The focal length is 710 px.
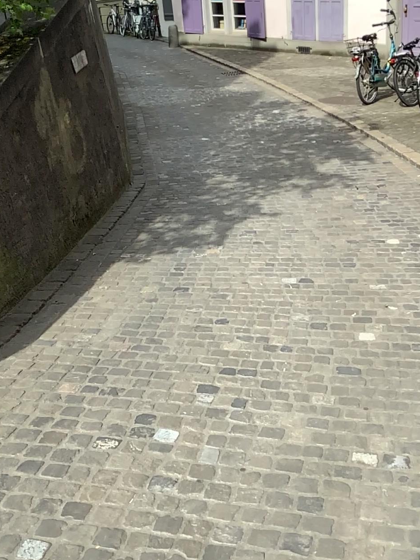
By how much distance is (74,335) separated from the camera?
3715mm

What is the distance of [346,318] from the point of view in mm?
3823

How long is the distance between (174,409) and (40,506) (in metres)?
0.74

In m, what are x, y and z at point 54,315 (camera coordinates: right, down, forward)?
(-0.86, 0.20, 3.97)

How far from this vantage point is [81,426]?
286 cm

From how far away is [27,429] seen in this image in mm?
2846

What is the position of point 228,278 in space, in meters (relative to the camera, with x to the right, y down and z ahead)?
(0.12, -0.01, 4.48)

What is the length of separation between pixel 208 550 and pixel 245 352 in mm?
1392

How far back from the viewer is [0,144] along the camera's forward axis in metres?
4.20

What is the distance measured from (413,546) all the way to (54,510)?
1158mm

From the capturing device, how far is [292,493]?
242 cm

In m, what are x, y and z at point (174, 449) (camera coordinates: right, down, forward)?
(-0.13, 0.64, 2.69)

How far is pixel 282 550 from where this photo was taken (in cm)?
216

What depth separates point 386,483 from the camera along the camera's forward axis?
2.46 meters

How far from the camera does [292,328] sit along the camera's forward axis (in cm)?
373
